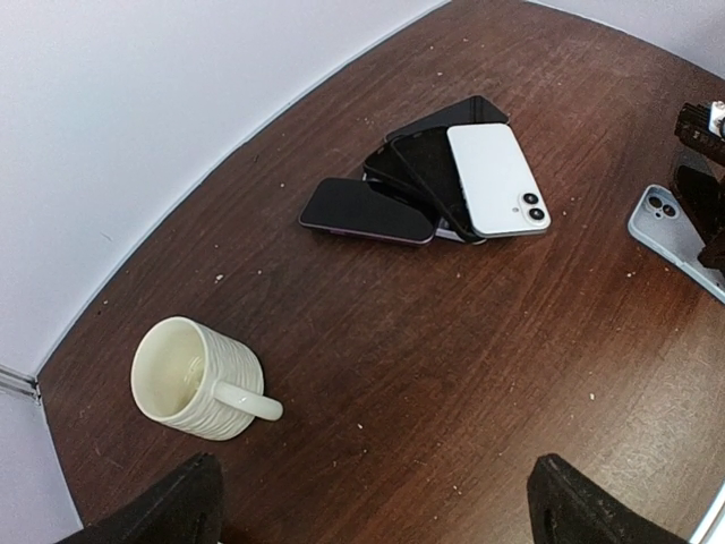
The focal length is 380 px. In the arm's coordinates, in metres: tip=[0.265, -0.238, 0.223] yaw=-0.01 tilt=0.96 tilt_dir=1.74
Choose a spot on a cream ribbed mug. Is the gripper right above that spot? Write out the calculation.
Cream ribbed mug: at (215, 385)
Going straight down, the gripper lands at: (443, 478)
Gap right in the image ≈ -0.163 m
Gap up in the image ≈ 0.064 m
Image right, in the arm's axes = (cos(yaw), sin(yaw)) = (cos(-0.01), sin(-0.01)) = (1.000, -0.010)
Image up, in the arm's axes = (-sin(yaw), cos(yaw)) = (0.010, 1.000)
Move = gap right · image right + gap up · image up = -0.163 · (1.000, -0.010) + 0.064 · (0.010, 1.000) = (-0.162, 0.066) m
New position = tip + move = (0.265, -0.238) + (-0.162, 0.066) = (0.103, -0.172) m
Length of the move = √((-0.162)² + 0.066²) = 0.175 m
Lined up (within 0.02 m)? 0.175 ≥ 0.02, so no
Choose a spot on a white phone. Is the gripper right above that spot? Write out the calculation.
White phone: at (502, 193)
Going straight down, the gripper lands at: (443, 478)
Gap right in the image ≈ 0.075 m
Gap up in the image ≈ 0.229 m
Image right, in the arm's axes = (cos(yaw), sin(yaw)) = (cos(-0.01), sin(-0.01)) = (1.000, -0.010)
Image up, in the arm's axes = (-sin(yaw), cos(yaw)) = (0.010, 1.000)
Move = gap right · image right + gap up · image up = 0.075 · (1.000, -0.010) + 0.229 · (0.010, 1.000) = (0.077, 0.228) m
New position = tip + move = (0.265, -0.238) + (0.077, 0.228) = (0.342, -0.010) m
Length of the move = √(0.077² + 0.228²) = 0.241 m
Lined up (within 0.02 m)? 0.241 ≥ 0.02, so no
